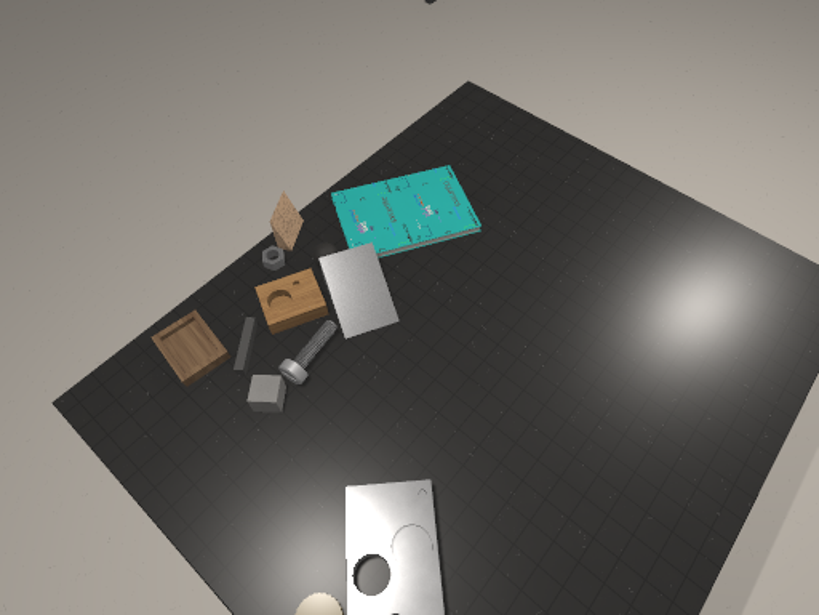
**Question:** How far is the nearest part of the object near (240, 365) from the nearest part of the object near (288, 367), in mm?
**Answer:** 49 millimeters

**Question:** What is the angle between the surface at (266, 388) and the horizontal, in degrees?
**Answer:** 0°

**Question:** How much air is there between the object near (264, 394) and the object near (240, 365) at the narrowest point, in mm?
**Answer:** 25 millimeters

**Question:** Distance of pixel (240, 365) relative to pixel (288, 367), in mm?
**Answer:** 74 millimeters

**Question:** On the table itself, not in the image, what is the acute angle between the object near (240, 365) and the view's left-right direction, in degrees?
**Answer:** 87°

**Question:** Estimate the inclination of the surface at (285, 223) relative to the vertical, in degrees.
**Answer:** 18°

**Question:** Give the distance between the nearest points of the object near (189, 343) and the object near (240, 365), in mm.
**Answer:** 14 millimeters

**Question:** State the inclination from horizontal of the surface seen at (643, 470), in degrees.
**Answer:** 0°

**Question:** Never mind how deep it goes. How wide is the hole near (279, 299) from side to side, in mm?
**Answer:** 35 millimeters

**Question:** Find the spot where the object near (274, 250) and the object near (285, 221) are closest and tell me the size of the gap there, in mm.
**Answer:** 9 millimeters

